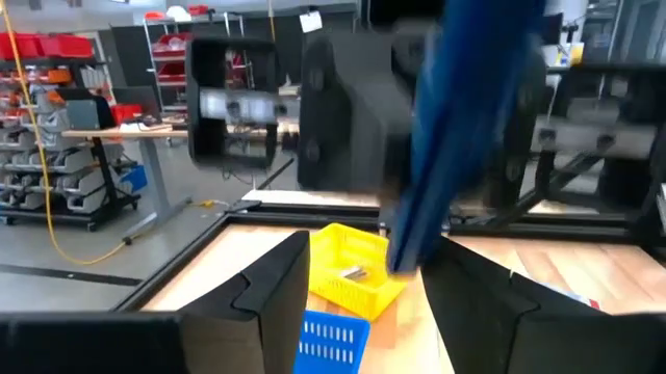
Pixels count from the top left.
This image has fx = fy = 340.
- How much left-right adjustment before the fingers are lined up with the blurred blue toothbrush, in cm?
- Right: 0.8 centimeters
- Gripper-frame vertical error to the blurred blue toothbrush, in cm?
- Up: 4.5 centimeters
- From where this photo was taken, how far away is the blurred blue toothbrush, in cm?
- About 5.3 centimeters
